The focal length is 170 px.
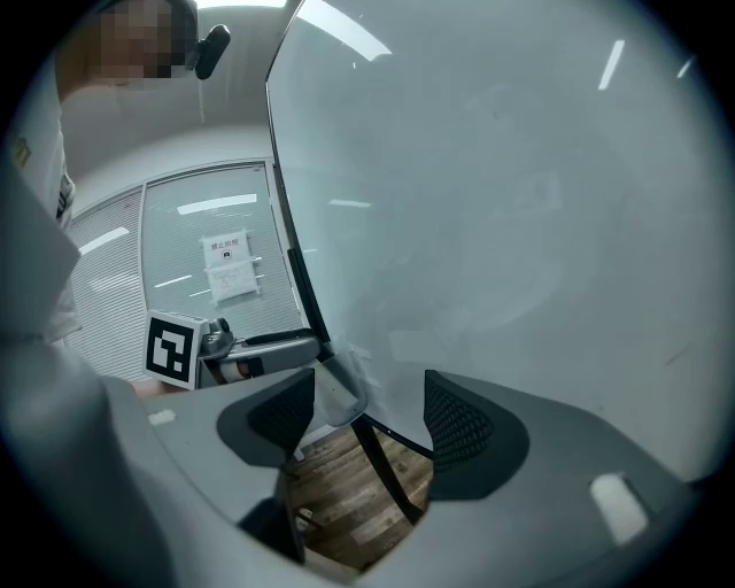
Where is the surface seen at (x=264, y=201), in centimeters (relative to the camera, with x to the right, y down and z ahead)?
(-82.2, -71.0, 116.6)

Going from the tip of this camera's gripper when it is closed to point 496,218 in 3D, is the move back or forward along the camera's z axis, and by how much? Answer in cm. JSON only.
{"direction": "back", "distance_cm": 3.4}

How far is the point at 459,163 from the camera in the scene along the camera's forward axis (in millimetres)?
76

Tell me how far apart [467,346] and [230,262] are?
4.472ft

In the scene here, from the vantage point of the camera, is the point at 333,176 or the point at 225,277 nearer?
the point at 333,176

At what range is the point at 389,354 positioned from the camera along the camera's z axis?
0.553ft

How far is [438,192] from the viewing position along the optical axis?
91mm

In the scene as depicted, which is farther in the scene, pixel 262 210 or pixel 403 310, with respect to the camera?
pixel 262 210

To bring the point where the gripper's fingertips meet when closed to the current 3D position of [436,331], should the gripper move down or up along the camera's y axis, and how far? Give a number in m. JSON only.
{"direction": "up", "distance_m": 0.024}

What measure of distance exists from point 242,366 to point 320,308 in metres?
0.14

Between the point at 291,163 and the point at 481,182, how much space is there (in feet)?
0.93

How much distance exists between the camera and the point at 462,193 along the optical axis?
81mm

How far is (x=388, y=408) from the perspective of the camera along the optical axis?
0.653ft

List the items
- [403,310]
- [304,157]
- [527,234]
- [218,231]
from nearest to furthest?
[527,234]
[403,310]
[304,157]
[218,231]

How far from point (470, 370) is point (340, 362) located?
0.15m

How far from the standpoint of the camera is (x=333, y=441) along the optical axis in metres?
1.07

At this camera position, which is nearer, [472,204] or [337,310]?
[472,204]

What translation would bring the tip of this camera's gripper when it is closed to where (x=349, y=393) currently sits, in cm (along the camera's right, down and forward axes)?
(-1.7, 7.7, 9.6)

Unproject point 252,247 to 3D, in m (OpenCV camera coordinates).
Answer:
(-0.833, -0.313, 1.088)

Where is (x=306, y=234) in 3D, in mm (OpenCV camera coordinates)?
(-93, -84, 243)

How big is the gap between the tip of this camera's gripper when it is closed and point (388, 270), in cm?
8.1

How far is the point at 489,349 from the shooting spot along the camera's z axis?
91 millimetres

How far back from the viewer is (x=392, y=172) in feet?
0.36

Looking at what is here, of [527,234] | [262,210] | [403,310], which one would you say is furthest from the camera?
[262,210]

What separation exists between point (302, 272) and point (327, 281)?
0.08 meters

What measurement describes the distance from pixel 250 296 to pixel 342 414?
1.16 m

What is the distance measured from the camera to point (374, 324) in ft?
0.57
